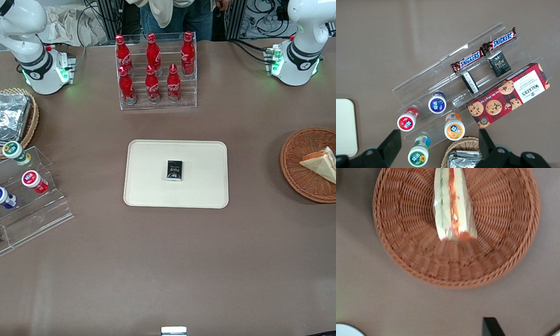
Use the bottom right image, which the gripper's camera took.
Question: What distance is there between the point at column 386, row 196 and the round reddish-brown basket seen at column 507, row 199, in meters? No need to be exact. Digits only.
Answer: 0.22

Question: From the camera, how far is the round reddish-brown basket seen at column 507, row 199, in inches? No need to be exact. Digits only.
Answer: 20

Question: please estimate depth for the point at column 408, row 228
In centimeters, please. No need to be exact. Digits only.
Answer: 54

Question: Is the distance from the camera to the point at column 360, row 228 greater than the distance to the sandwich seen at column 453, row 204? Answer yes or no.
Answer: yes

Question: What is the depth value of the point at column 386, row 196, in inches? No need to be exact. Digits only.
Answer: 19

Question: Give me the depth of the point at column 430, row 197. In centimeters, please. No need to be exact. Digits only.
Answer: 51

